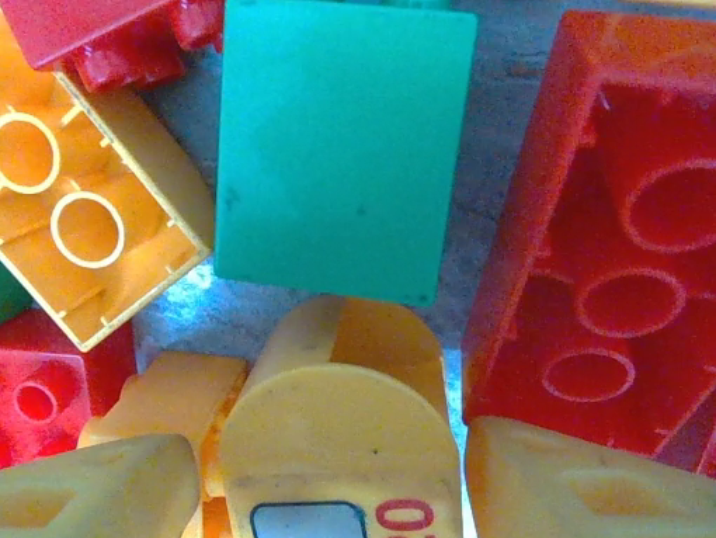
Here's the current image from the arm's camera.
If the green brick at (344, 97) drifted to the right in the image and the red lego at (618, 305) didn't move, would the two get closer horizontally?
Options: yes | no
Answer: yes
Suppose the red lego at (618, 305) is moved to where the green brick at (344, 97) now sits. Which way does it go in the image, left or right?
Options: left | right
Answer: left
